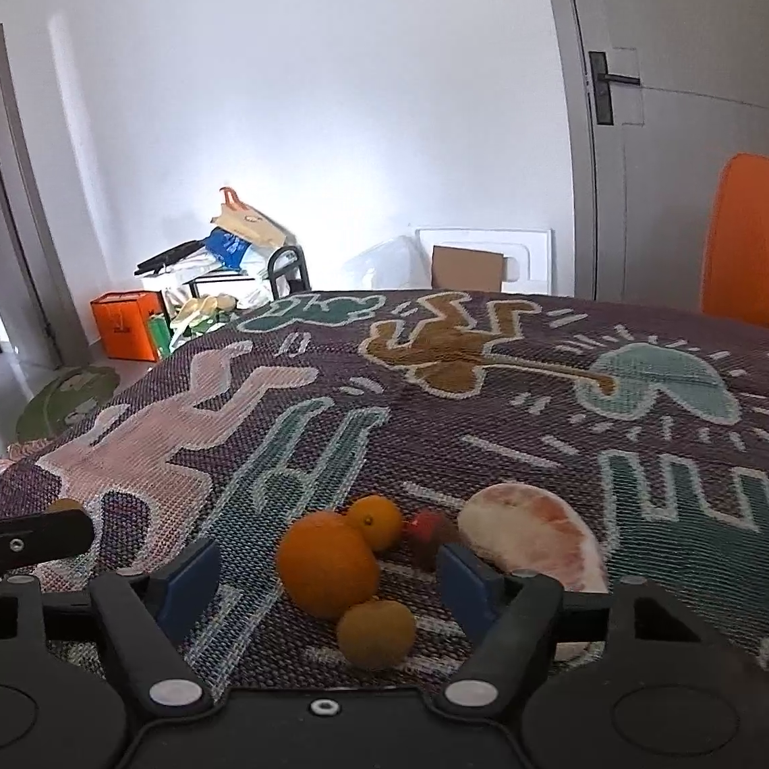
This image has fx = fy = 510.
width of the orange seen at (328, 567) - 3 cm
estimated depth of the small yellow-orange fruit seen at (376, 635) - 16 cm
